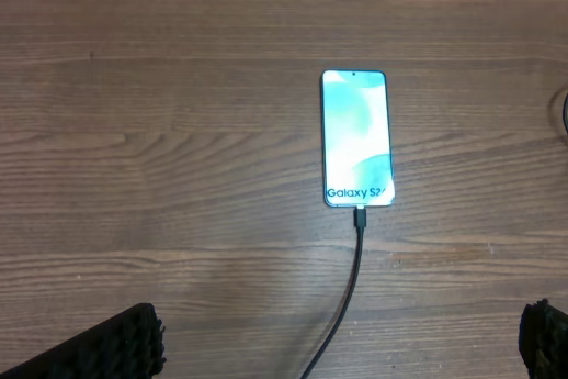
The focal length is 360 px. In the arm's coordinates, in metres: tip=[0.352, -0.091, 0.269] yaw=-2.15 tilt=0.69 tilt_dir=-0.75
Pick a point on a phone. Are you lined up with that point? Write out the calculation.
Phone: pixel (359, 174)
Where the gripper would land if lowered vertically: (295, 291)
Offset right in the image ≈ 0.065 m
Offset up in the image ≈ 0.124 m
Image right, in the arm's axes = (cos(yaw), sin(yaw)) = (cos(-2.15), sin(-2.15)) = (-0.547, -0.837)
Image up, in the arm's axes = (-sin(yaw), cos(yaw)) = (0.837, -0.547)
Move = offset right · image right + offset up · image up = 0.065 · (-0.547, -0.837) + 0.124 · (0.837, -0.547) = (0.068, -0.122) m
New position = tip + move = (0.352, -0.091) + (0.068, -0.122) = (0.420, -0.213) m
Length of the move = √(0.068² + (-0.122)²) = 0.140 m
Lined up (within 0.02 m)? 0.140 ≥ 0.02, so no
